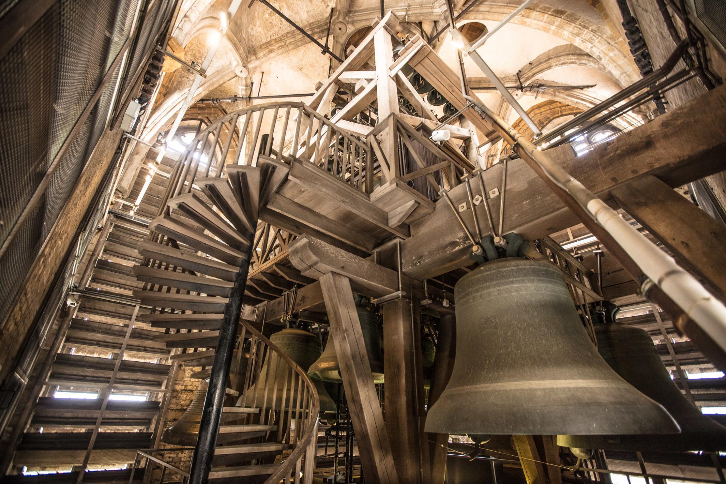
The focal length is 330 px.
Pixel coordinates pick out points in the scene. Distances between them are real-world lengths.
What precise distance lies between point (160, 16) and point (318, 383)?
15.7ft

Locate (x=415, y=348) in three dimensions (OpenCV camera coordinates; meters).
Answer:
(0.52, 1.05, 3.23)

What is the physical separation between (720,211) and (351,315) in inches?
120

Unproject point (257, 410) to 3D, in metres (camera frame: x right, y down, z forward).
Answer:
(-1.45, 2.31, 4.50)

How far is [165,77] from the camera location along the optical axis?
814cm

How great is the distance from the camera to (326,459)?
9.38m

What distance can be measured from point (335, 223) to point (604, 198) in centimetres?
241

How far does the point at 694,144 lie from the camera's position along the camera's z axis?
5.90ft

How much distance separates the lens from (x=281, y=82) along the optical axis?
1092cm

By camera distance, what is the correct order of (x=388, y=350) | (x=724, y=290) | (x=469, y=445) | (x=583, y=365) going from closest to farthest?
(x=724, y=290)
(x=583, y=365)
(x=388, y=350)
(x=469, y=445)

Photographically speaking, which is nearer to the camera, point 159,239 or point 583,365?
point 583,365

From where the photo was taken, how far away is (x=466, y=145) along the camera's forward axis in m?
5.86

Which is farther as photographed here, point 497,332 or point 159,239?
point 159,239

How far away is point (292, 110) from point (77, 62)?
10.7 meters

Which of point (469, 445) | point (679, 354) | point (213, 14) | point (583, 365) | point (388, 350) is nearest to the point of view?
point (583, 365)

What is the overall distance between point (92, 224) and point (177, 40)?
514cm

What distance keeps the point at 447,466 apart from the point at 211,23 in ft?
38.2

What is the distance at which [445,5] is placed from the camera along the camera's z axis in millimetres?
8375

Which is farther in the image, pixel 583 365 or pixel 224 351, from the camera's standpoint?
pixel 224 351

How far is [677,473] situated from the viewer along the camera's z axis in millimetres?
5871

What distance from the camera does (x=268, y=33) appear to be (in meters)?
9.95

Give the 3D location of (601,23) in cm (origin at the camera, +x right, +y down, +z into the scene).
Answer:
(497, -455, 684)

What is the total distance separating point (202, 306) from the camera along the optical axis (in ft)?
13.0
